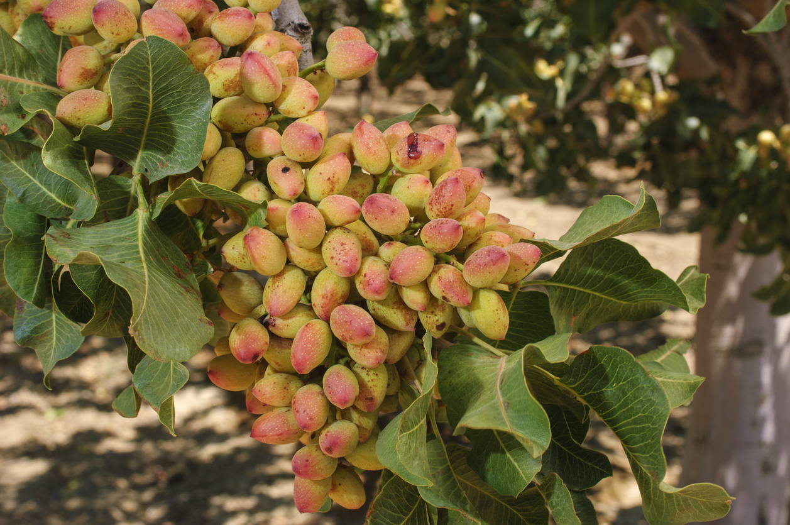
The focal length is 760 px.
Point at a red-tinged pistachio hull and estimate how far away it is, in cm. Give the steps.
Location: (237, 114)
Edges: (211, 114), (268, 113)
Size in pixels = sqrt((268 - 211)**2 + (114 - 113)**2) = 57 px
Physical size ~ 2.5 cm
Depth = focal length * physical size / size in pixels = 760 * 2.5 / 57 = 33.3 cm
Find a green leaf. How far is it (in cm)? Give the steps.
Location: (143, 281)
Edges: (91, 226), (202, 344)
Size in pixels = sqrt((202 - 91)**2 + (344 - 226)**2) = 162 px
Physical size ~ 6.6 cm
Depth = focal length * physical size / size in pixels = 760 * 6.6 / 162 = 31.0 cm
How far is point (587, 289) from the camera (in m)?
0.376
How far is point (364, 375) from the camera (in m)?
0.337
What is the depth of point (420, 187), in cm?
33.9
